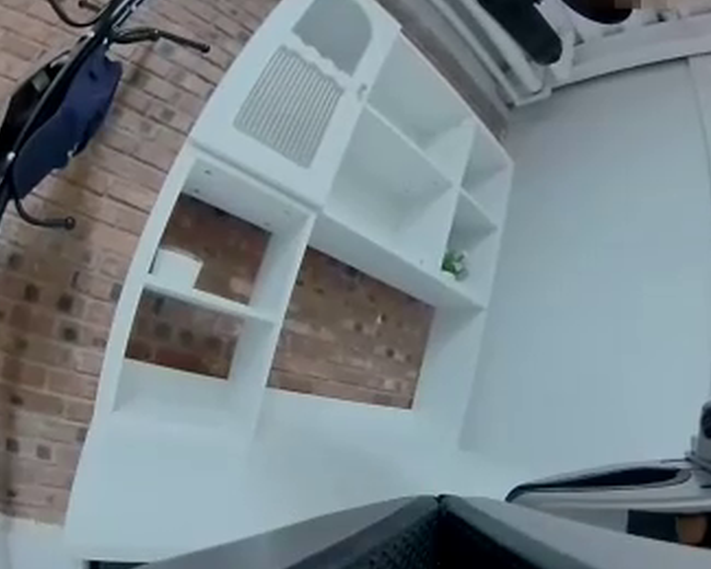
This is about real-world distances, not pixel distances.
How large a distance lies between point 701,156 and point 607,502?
168.4 cm

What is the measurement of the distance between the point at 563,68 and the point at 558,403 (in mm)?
1630

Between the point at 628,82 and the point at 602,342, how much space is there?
57.67 inches

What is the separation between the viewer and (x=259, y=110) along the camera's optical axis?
27.18 inches

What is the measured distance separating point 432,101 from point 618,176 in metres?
0.90

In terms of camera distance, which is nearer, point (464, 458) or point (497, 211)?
point (464, 458)

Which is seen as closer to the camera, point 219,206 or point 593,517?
point 593,517

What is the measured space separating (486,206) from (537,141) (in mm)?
752

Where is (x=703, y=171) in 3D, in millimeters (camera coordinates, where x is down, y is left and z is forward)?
(-538, -1370, 890)

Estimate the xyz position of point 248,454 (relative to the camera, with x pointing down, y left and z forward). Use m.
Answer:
(0.300, 0.207, 0.566)

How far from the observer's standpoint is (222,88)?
0.64 m

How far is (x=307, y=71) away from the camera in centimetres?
75.6

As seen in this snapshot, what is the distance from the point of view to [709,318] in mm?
735

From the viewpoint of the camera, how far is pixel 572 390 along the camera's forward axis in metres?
1.04

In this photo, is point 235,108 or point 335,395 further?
point 335,395

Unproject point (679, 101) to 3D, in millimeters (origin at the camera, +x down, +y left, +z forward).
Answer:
(-967, -1458, 1046)

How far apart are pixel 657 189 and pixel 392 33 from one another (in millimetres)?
1193

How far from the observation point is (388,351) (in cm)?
128.6

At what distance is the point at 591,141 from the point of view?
1362 mm

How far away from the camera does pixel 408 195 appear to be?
3.979 feet

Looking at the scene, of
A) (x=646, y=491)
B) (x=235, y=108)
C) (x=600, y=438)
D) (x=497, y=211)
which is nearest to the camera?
(x=646, y=491)

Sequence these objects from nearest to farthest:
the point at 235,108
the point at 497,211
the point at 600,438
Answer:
1. the point at 235,108
2. the point at 600,438
3. the point at 497,211

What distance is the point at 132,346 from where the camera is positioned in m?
0.81
